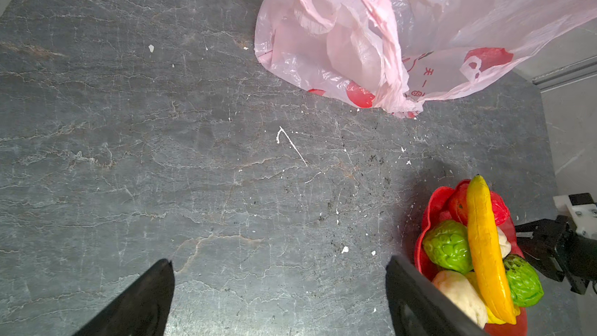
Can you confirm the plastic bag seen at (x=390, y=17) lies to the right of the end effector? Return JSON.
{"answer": true}

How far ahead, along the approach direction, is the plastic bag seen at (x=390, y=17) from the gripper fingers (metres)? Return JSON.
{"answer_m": 0.10}

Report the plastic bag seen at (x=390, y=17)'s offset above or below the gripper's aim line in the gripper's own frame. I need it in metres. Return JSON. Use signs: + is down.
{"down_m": -0.08}

